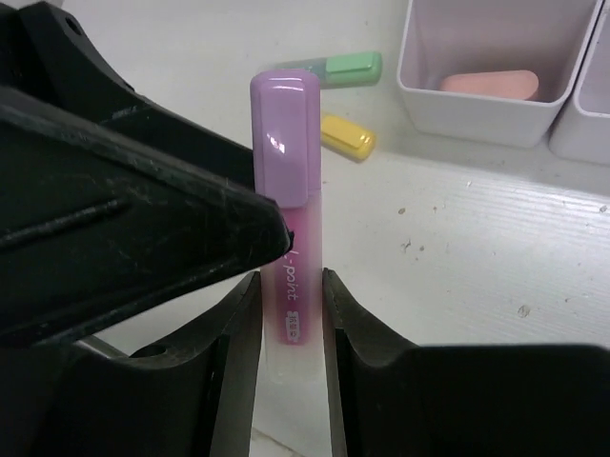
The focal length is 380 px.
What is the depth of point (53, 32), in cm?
14.4
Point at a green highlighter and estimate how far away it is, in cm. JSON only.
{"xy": [343, 67], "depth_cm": 31.3}
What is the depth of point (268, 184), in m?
0.128
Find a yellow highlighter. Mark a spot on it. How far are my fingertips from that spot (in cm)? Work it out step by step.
Where the fingertips would meet: pixel (293, 279), depth ≈ 14.9 cm
Yellow highlighter: pixel (348, 135), depth ≈ 30.2 cm
Ahead = object depth - fingertip depth = 30.2 - 14.9 = 15.3 cm
Right of the fingertips ≈ 3.9 cm
Down from the fingertips ≈ -9.6 cm
Total distance = sqrt(ahead^2 + right^2 + down^2) = sqrt(15.3^2 + 3.9^2 + (-9.6)^2) = 18.5 cm
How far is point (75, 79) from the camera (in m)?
0.149
